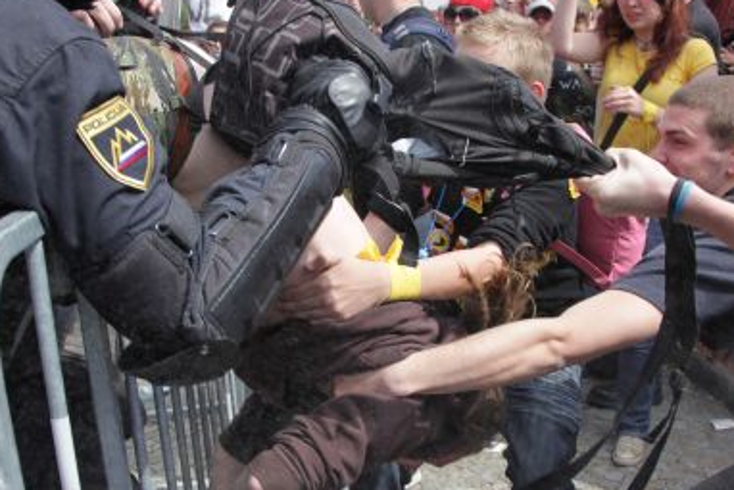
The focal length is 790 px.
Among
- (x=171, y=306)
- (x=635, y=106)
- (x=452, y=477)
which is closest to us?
(x=171, y=306)

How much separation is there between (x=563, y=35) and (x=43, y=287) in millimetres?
1908

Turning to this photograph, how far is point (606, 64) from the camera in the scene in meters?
2.75

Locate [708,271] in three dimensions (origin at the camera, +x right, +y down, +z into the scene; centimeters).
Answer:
(64, 5, 146)

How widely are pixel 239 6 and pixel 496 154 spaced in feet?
1.74

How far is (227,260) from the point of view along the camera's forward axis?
3.72ft

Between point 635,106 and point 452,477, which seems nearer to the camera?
point 452,477

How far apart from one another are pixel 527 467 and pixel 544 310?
0.34 metres

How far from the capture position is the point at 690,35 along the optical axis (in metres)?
2.60

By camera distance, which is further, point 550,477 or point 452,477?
point 452,477

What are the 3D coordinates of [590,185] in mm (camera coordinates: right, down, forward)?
(385, -102, 1353)

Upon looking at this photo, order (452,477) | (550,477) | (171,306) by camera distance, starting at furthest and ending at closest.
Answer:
(452,477) → (550,477) → (171,306)

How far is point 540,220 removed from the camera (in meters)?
1.83

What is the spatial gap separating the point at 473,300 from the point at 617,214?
379 millimetres

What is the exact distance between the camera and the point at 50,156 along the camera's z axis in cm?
103

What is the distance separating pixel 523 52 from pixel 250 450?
113 cm

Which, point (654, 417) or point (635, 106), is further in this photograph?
point (635, 106)

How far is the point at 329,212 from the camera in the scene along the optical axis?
1335 mm

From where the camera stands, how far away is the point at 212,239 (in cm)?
115

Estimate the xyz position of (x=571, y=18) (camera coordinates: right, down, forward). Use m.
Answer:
(0.62, -0.68, 2.39)

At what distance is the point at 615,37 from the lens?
2.71 metres

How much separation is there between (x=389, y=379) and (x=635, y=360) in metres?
0.54

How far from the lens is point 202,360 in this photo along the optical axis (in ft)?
3.85
